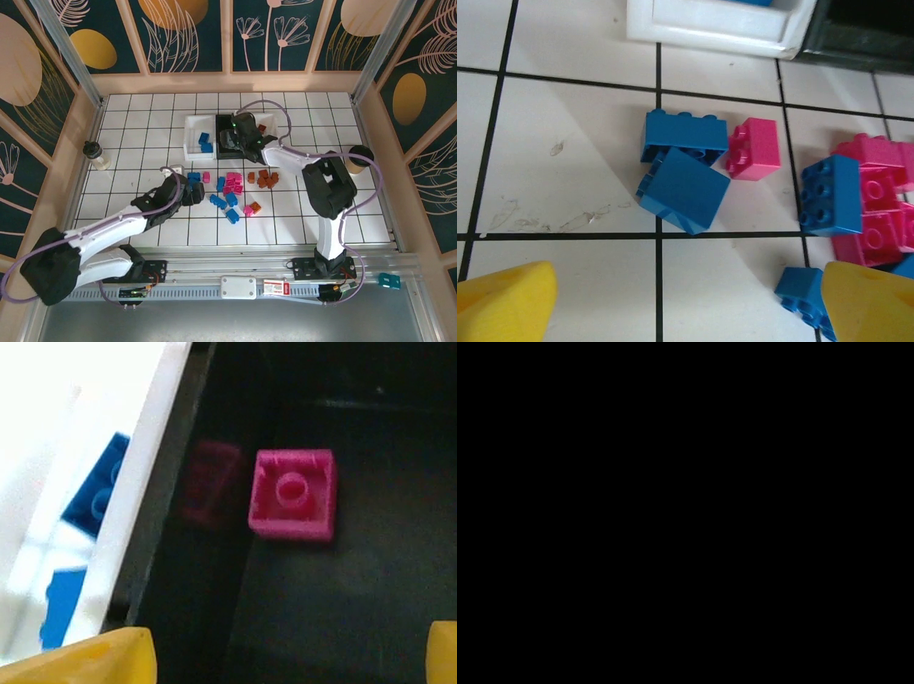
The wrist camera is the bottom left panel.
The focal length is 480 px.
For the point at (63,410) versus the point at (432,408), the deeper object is the point at (63,410).
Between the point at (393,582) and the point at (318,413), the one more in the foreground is the point at (393,582).
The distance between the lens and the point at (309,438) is 21.8 cm.
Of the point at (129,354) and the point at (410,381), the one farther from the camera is the point at (129,354).
